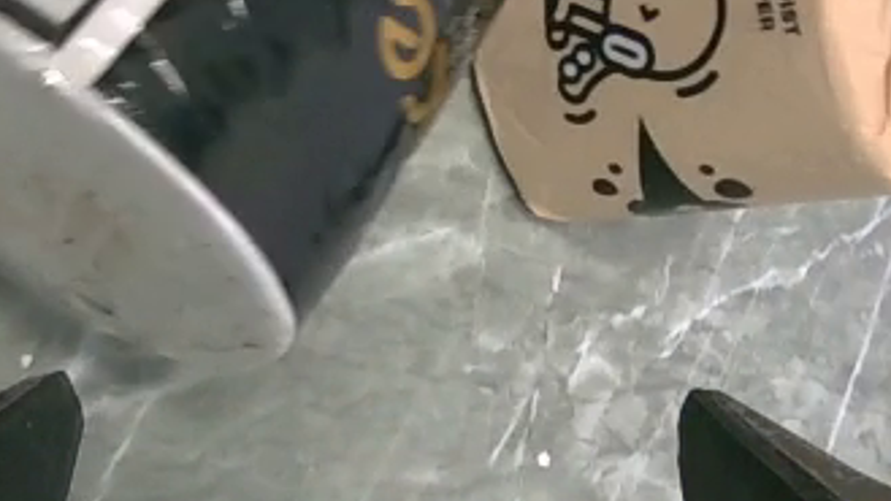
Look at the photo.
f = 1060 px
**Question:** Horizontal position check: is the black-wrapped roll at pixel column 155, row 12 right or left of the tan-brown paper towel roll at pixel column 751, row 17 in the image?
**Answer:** left

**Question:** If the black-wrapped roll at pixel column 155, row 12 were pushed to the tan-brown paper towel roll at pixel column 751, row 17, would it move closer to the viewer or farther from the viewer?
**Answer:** farther

